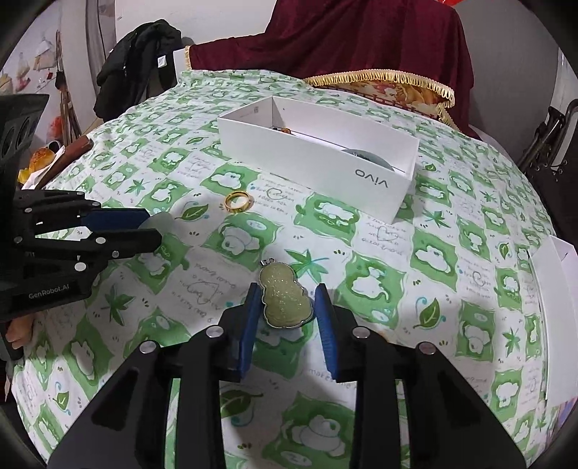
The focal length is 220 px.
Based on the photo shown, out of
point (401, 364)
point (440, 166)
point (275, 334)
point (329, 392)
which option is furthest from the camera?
point (440, 166)

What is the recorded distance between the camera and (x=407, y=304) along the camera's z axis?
12.2cm

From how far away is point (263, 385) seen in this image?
9.2cm

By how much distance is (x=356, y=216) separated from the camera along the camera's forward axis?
16.9 centimetres

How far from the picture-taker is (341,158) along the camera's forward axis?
0.153 m

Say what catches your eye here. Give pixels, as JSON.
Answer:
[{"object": "black jacket", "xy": [141, 61]}]

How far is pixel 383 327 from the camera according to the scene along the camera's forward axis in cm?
11.3

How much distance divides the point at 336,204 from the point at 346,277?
68mm

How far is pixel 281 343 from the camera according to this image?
0.354 feet

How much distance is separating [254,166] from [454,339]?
22.5 cm

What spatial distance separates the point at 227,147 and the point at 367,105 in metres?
0.302

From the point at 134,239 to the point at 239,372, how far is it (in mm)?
113

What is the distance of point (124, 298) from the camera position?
4.47 inches

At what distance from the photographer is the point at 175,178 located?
0.197m

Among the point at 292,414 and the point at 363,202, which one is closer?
the point at 292,414

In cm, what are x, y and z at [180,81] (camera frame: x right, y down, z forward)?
(-33.8, -48.8, 51.2)

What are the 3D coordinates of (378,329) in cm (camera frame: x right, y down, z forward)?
(5.3, 5.4, 11.3)

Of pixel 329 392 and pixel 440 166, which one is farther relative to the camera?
pixel 440 166
